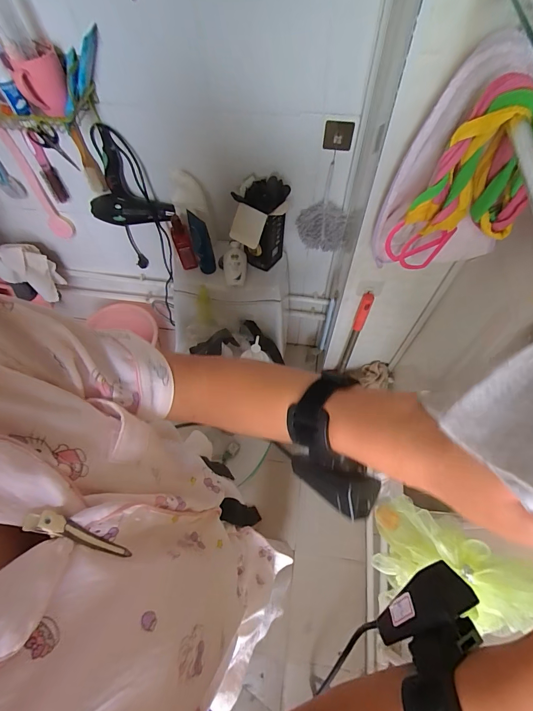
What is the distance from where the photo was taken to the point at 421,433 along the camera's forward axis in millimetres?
191

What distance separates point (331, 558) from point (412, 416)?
128.4cm

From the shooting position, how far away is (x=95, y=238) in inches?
46.58

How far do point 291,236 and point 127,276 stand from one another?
2.135ft

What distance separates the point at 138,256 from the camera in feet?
4.025

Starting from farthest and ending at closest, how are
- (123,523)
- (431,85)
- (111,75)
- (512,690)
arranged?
(111,75)
(431,85)
(123,523)
(512,690)

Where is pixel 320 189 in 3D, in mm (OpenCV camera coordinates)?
(146, -444, 931)

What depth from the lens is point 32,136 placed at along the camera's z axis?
85.2 cm

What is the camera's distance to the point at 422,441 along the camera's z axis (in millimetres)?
189

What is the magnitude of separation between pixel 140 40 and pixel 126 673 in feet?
3.296

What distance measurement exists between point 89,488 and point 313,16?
3.239 feet

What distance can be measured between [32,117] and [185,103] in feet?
1.079

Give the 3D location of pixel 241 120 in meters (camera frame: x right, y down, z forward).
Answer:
(-0.058, -0.550, 0.814)

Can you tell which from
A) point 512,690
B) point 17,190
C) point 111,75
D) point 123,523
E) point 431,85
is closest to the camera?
point 512,690

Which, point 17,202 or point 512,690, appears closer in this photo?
point 512,690

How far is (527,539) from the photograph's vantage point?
5.94 inches

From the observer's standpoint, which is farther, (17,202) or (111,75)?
(17,202)

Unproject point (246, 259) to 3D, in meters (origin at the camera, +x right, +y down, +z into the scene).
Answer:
(-0.059, -0.280, 1.017)

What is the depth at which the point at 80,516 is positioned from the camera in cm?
20.3

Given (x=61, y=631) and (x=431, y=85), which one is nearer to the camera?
(x=61, y=631)

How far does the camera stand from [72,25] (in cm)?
71.0

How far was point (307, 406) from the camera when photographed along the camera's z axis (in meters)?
0.249

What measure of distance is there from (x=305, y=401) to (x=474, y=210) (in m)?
0.417
